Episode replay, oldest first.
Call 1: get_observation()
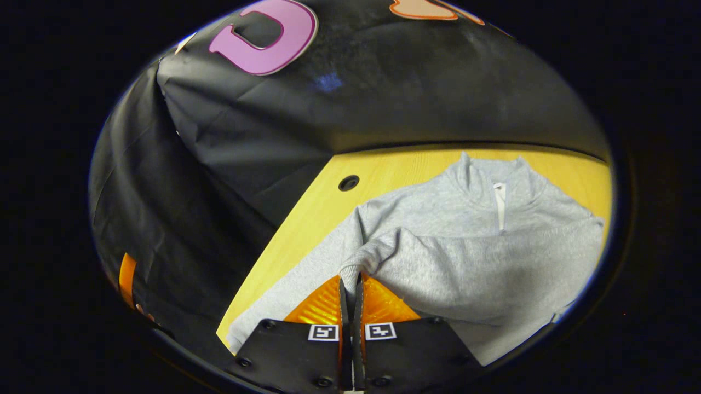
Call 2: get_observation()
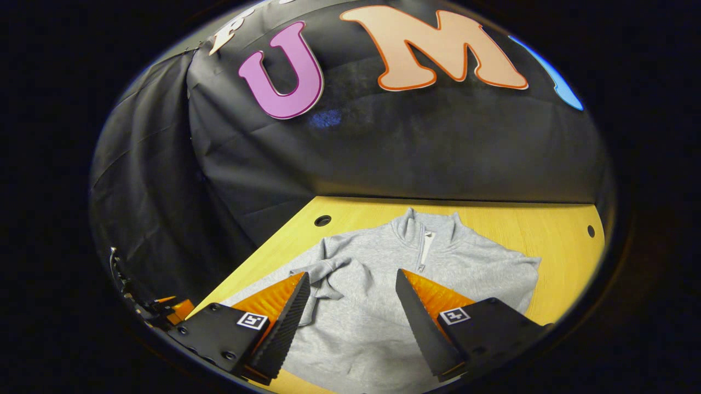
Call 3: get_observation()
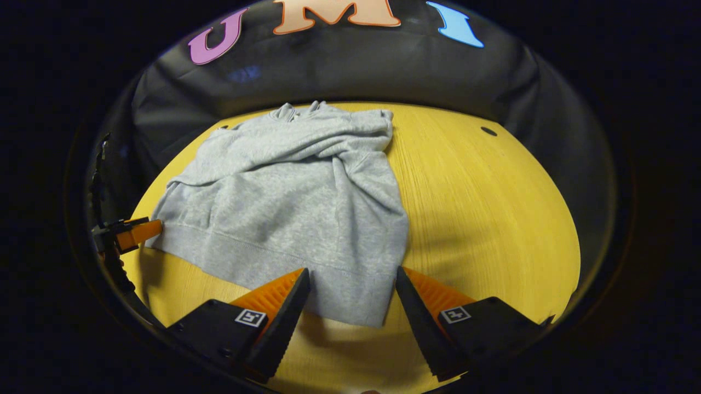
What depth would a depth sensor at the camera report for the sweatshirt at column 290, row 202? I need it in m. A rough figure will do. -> 0.20 meters.
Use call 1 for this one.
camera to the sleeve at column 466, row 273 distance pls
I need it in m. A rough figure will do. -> 0.12 meters.
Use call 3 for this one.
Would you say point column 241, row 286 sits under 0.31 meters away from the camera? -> Yep.
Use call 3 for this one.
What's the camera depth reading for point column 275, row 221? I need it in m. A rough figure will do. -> 0.18 meters.
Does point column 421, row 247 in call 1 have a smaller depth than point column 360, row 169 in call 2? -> Yep.
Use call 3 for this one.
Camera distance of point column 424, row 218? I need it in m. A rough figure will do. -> 0.18 meters.
